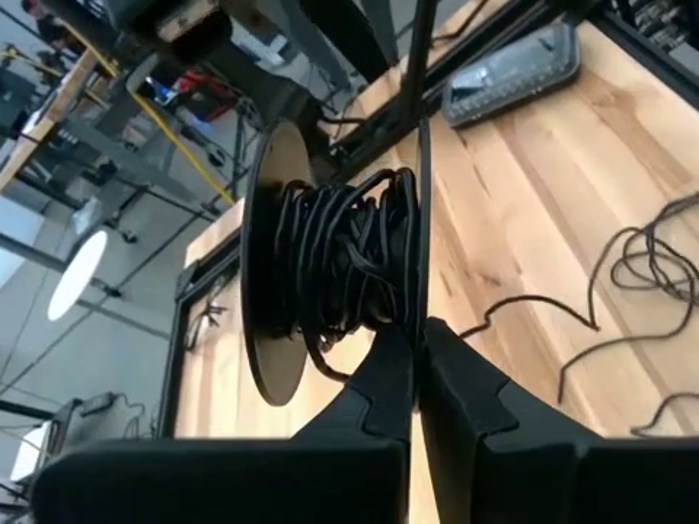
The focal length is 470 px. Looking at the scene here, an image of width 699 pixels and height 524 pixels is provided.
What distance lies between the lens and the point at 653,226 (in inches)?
14.03

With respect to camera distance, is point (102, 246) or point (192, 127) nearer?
point (102, 246)

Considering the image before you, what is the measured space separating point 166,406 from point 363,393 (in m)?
0.713

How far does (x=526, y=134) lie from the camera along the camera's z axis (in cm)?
49.5

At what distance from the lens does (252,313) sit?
0.109 metres

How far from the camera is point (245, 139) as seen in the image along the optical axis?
10.313ft

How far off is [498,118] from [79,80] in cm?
266.2

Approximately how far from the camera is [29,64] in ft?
10.925

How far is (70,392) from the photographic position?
317.3cm

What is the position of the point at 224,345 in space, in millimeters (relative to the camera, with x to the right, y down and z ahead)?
(-182, 123, 701)

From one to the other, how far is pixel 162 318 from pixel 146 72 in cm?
209.3

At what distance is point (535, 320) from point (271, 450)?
0.388m

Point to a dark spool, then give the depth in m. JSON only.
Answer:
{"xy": [324, 270], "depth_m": 0.116}

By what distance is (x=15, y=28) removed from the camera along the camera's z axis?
154.58 inches

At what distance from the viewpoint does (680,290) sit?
321 millimetres

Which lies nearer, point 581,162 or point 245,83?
point 581,162

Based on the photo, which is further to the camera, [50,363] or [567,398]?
[50,363]

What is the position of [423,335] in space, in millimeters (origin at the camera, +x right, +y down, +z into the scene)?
(15, 15, 95)
